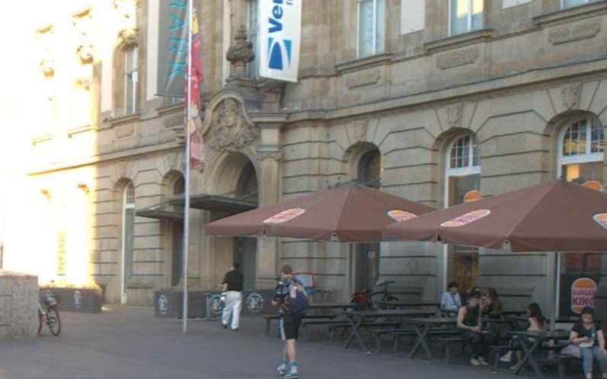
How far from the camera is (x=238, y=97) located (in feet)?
126

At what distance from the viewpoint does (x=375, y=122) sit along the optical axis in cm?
3477

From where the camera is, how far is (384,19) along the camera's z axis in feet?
114

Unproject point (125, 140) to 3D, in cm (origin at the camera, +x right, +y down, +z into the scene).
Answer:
(-683, -182, 4702)

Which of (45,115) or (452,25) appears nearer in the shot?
(452,25)

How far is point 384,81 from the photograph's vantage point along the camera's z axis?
1362 inches

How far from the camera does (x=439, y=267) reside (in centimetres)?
3271

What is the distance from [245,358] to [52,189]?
104 feet

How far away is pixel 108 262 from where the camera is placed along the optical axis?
47.7m

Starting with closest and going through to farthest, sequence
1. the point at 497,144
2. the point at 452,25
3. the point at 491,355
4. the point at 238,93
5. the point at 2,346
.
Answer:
the point at 2,346 → the point at 491,355 → the point at 497,144 → the point at 452,25 → the point at 238,93

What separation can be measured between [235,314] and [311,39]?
1028cm

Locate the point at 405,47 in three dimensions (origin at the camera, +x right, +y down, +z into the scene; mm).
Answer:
(2708, -3625, 34124)

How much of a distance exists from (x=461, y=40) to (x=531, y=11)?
2.26m

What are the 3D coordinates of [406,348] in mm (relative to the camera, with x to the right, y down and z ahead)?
(2111, 3141, 25683)

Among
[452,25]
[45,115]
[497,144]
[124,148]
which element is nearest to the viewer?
[497,144]

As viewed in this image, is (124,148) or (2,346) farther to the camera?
(124,148)

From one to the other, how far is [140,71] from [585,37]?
21381 mm

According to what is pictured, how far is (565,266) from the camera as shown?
29.9 m

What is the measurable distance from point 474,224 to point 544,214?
4.14 feet

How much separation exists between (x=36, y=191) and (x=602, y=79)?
103ft

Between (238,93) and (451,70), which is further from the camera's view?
(238,93)

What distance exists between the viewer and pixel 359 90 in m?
35.5

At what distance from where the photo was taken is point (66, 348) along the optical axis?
23.1 metres
